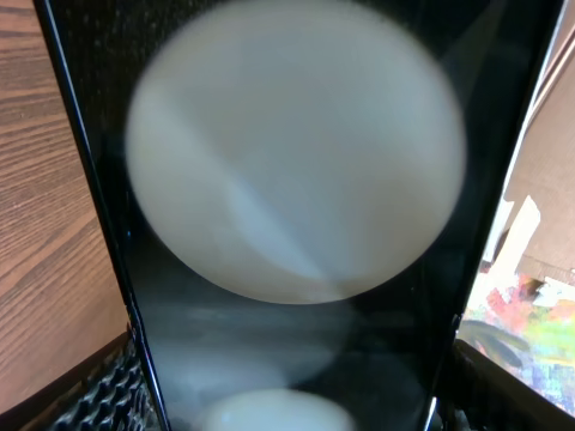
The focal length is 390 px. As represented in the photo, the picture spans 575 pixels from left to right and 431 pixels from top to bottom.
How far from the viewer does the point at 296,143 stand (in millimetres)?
64

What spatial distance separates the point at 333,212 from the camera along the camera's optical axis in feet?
0.226

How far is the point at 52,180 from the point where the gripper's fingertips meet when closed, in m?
0.196

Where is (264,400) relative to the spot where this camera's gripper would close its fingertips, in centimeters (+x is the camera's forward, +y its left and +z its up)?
(0.1, 0.8, -1.2)

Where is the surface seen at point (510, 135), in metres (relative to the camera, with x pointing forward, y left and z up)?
(0.062, -0.036, 0.013)

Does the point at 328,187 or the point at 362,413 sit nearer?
the point at 328,187

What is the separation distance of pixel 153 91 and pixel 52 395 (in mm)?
52

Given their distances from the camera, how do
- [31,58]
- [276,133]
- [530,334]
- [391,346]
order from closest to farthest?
[276,133] → [391,346] → [31,58] → [530,334]

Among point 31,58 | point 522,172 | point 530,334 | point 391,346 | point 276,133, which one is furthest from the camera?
point 530,334

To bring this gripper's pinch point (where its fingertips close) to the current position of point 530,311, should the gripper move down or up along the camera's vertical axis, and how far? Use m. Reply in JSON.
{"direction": "down", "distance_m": 0.211}

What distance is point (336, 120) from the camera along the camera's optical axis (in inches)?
2.43

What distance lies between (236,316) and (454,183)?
0.050 metres

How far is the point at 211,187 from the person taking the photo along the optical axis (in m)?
0.067

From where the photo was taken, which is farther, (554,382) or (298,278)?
(554,382)

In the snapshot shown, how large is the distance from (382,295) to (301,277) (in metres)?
0.017

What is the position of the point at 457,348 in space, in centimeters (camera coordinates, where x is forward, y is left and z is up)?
(8.3, -3.7, -2.9)

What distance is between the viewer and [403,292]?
77 millimetres

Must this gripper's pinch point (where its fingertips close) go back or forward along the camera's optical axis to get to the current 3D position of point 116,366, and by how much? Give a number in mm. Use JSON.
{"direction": "back", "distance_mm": 19}

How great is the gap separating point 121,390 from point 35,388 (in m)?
0.273

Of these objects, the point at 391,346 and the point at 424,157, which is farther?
the point at 391,346

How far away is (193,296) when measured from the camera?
79 millimetres

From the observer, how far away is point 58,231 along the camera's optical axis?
0.246 m

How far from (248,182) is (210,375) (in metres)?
0.050

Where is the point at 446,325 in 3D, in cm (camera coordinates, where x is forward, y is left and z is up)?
(8.1, -3.3, -2.3)

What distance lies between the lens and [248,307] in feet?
0.263

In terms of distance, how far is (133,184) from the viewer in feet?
0.218
